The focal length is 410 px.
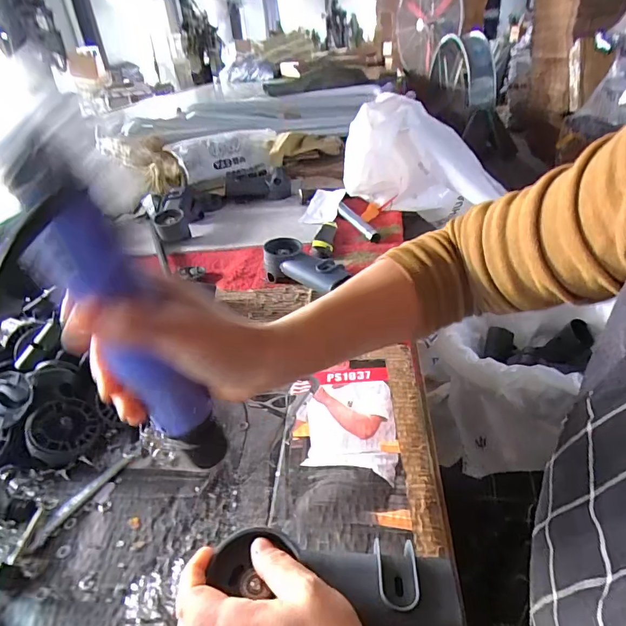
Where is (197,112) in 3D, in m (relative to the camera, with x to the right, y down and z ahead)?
(-0.384, -0.663, 1.372)

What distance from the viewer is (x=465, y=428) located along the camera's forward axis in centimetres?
75.7

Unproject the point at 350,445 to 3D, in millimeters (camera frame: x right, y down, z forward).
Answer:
(36, 131, 409)

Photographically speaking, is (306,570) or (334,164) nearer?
(306,570)

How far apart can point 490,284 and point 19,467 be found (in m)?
0.464

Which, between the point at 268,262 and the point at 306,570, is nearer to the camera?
the point at 306,570

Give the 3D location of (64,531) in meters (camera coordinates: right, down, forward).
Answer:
(-0.216, 0.189, 0.360)

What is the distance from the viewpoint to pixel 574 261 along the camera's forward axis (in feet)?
0.801

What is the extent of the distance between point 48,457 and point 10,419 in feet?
0.196

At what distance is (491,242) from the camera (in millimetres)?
287

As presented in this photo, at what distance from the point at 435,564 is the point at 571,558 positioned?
105 mm

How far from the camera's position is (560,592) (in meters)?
0.205

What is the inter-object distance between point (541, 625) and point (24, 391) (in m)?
0.478

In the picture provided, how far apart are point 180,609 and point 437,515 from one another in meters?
0.207

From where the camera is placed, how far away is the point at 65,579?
0.326 m

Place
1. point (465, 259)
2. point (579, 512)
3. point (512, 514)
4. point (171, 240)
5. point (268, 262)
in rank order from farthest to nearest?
point (171, 240) > point (268, 262) > point (512, 514) > point (465, 259) > point (579, 512)

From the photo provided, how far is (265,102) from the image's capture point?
157.6 centimetres

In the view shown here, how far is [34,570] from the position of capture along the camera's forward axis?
0.335 meters

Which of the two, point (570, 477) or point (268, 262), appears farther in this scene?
point (268, 262)

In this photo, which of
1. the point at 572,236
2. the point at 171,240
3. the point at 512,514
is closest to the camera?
the point at 572,236

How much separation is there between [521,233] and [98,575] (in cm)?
40.1

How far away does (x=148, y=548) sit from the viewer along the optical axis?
0.340 metres

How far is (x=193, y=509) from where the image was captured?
14.50 inches
